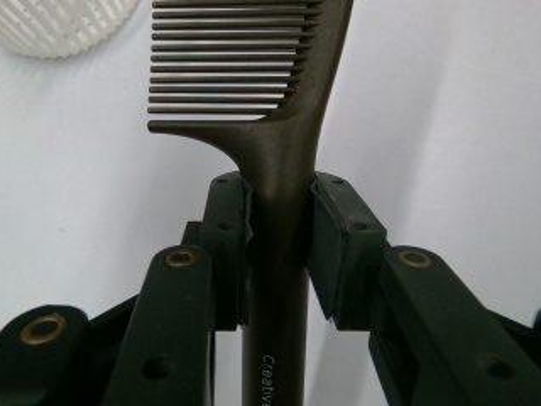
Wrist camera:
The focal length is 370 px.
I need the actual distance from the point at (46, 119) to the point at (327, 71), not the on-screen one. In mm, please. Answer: Best guess: 184 millimeters.
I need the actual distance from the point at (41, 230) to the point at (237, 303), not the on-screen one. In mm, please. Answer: Best guess: 158 millimeters.
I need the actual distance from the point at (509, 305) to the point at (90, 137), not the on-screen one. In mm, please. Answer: Best guess: 228 millimeters.
